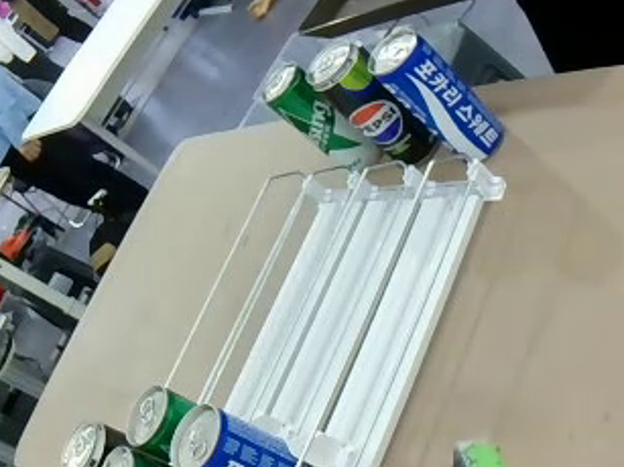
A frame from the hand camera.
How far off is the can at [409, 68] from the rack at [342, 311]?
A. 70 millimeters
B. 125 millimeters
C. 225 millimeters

C

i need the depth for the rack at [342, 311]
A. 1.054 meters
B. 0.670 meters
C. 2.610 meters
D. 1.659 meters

B

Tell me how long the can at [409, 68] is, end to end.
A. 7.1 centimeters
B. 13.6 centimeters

B

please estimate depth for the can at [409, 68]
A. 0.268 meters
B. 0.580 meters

B

